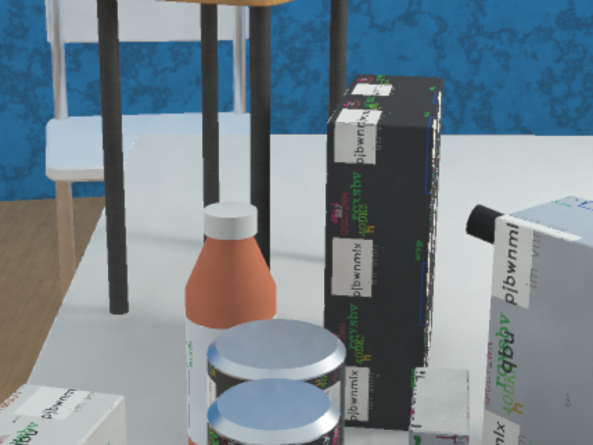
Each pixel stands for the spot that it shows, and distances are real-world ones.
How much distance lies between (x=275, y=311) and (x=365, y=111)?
0.135 m

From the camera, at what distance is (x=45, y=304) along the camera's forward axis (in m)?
2.632

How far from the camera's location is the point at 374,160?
2.145 ft

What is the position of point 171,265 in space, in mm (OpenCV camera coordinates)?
(-109, 37, 989)

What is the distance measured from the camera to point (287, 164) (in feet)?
4.325

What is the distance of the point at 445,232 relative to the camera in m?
1.082

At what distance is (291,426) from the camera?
1.418 ft

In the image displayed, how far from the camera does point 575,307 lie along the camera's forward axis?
0.555 metres

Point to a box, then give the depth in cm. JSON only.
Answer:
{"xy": [383, 240], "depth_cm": 66.8}

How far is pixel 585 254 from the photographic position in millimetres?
544

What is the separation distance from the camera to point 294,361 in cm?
51.6

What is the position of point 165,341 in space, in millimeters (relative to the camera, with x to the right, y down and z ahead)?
(-96, 88, 835)
